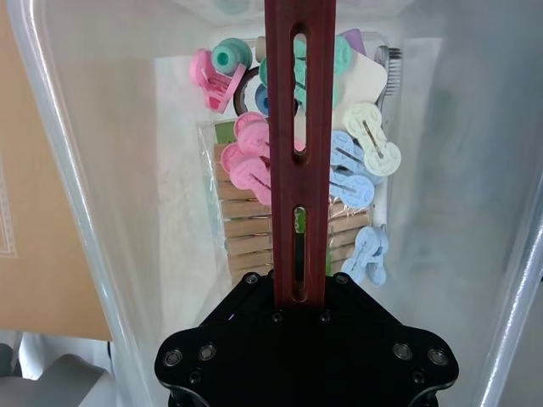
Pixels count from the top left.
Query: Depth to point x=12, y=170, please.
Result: 442 millimetres
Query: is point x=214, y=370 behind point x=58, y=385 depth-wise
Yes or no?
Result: No
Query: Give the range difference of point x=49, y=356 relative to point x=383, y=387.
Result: 507 millimetres
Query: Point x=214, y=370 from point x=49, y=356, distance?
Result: 673 millimetres
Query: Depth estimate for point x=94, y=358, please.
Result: 600 millimetres
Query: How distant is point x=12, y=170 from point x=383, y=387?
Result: 522 millimetres
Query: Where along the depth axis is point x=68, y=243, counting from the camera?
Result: 467 millimetres
